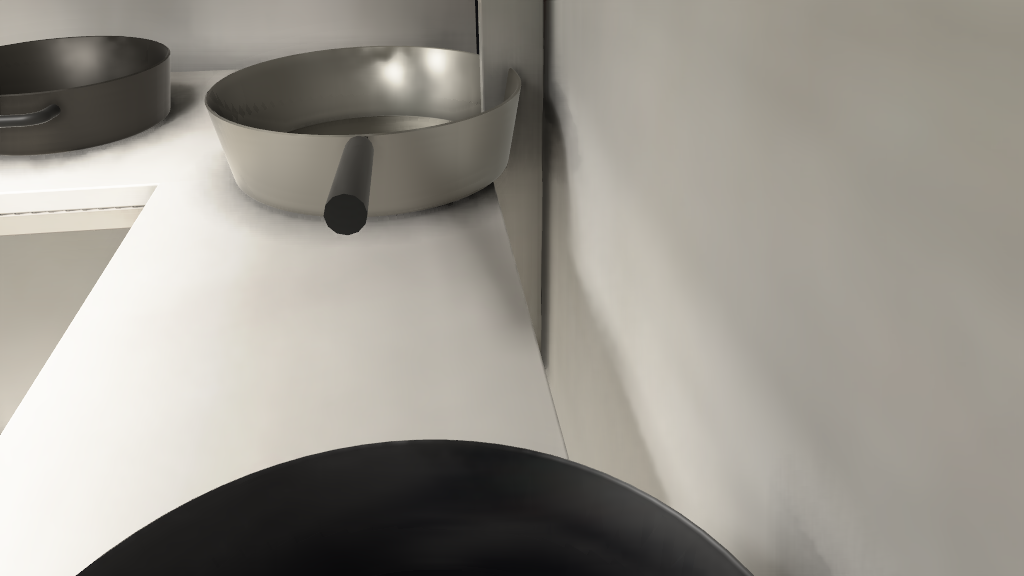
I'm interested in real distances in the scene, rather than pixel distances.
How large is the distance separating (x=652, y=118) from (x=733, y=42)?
0.115 m

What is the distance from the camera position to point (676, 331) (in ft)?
1.355

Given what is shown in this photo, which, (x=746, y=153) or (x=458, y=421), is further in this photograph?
(x=458, y=421)

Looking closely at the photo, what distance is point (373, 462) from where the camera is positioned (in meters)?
0.314

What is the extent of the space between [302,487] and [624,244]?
267mm

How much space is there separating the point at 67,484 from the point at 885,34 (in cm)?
38.0

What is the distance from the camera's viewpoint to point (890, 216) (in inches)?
8.54

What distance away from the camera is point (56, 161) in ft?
2.437

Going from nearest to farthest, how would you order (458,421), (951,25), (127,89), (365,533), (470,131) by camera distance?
(951,25)
(365,533)
(458,421)
(470,131)
(127,89)

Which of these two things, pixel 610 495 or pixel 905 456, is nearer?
pixel 905 456

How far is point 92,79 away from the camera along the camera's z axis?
0.913 m

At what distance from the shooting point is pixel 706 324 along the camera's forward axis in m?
0.367

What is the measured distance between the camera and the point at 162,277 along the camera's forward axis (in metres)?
0.554

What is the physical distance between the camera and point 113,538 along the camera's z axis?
0.354m

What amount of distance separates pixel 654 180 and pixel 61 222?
20.86 inches

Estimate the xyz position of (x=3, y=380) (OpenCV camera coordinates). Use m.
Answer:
(-0.737, 0.134, 1.201)

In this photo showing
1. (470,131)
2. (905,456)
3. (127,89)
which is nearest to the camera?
(905,456)

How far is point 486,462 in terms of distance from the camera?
0.314 m

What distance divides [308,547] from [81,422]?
0.589ft

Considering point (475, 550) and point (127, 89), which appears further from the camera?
point (127, 89)

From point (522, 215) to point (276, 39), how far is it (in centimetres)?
43.3

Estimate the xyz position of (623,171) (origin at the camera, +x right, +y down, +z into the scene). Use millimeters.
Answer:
(67, -70, 496)

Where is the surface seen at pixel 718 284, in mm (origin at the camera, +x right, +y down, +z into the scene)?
(87, -1, 349)
